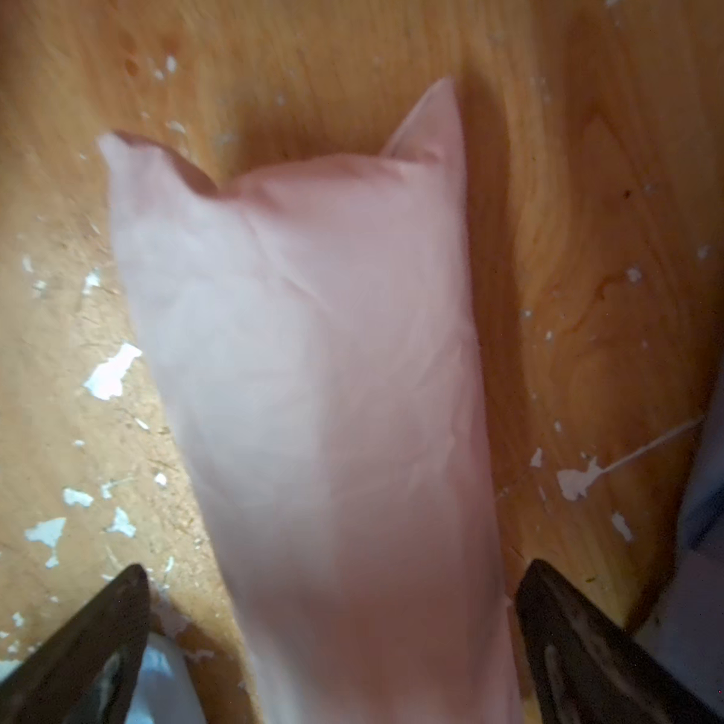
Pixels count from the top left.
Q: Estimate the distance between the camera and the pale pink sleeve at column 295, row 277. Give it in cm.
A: Maybe 7 cm.
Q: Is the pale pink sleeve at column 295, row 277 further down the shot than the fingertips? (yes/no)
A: No.
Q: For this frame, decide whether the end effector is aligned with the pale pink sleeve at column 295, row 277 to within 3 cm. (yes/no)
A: no
